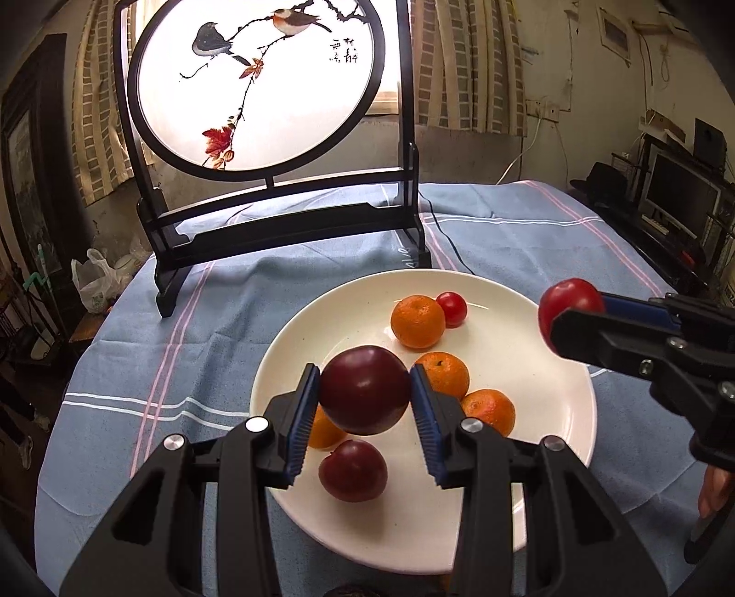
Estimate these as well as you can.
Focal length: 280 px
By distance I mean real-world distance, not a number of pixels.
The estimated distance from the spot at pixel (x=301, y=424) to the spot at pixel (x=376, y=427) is 0.036 m.
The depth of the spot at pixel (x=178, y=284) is 0.339 m.
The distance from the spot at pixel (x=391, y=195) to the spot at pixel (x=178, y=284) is 0.391 m.
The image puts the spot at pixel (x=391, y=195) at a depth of 0.496 m.
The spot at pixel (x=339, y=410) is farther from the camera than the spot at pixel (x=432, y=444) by 0.029 m.
